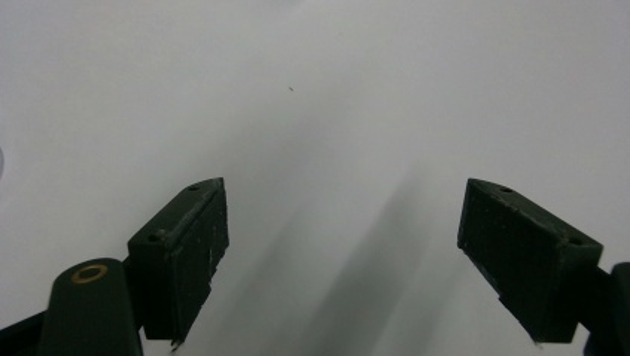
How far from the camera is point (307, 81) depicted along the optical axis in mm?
167

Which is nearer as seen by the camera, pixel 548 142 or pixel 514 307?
pixel 514 307

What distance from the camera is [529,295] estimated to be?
7.1 centimetres

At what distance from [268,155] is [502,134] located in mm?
116

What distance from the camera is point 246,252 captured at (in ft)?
0.438

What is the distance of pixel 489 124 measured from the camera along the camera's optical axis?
0.163 m

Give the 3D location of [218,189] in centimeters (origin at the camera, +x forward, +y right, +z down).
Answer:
(8.9, -2.6, 0.3)

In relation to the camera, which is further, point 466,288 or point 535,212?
point 466,288

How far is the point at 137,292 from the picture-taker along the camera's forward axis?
6.6cm

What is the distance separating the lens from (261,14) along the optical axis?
183mm

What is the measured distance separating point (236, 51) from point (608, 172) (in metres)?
0.196

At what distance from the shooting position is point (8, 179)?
141mm

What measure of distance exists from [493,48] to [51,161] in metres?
0.233

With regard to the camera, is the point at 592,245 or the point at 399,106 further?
the point at 399,106

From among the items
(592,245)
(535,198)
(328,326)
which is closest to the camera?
(592,245)

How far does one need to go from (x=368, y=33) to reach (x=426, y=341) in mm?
157

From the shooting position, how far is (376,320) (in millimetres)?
126

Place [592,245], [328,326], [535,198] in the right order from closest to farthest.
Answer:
1. [592,245]
2. [328,326]
3. [535,198]

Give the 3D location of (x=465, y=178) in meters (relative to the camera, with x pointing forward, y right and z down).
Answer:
(0.151, 0.070, 0.000)

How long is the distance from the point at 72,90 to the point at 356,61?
14.5 centimetres

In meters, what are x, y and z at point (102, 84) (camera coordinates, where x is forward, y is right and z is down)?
(0.161, -0.107, -0.047)

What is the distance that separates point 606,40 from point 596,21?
1.5 centimetres

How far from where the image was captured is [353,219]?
14.2 cm
